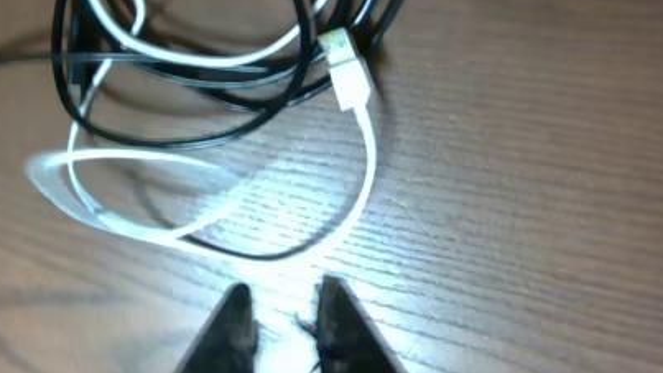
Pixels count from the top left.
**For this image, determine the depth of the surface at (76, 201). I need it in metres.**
about 0.250 metres

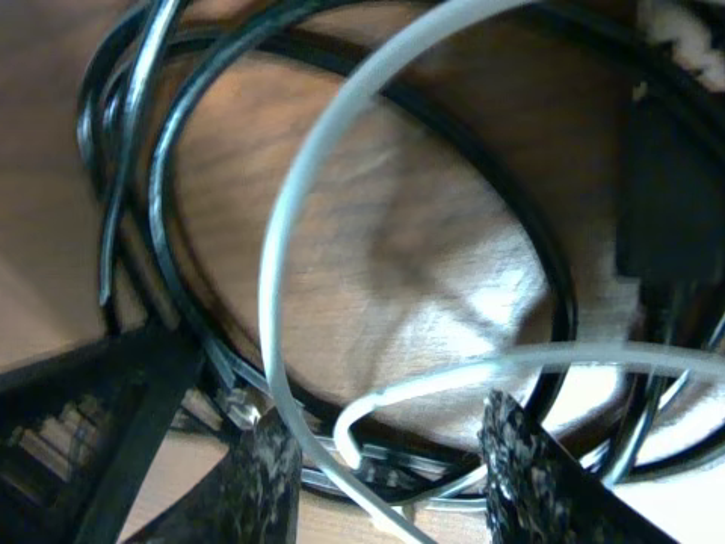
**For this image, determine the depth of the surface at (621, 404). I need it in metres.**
about 0.095 metres

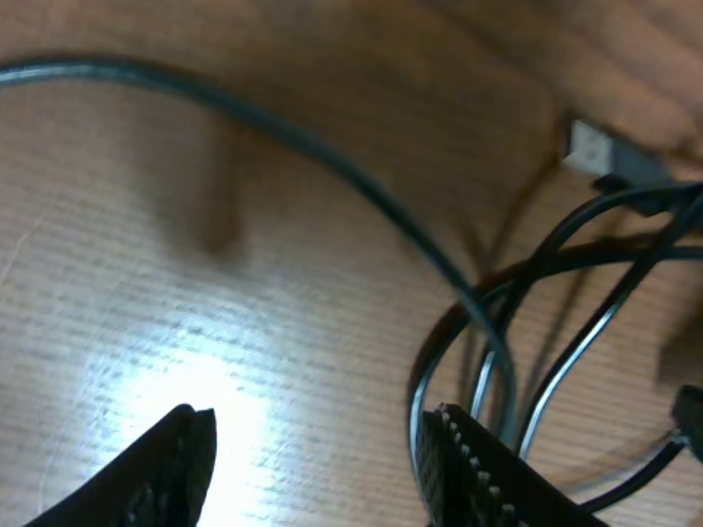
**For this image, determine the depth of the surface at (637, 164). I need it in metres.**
about 0.139 metres

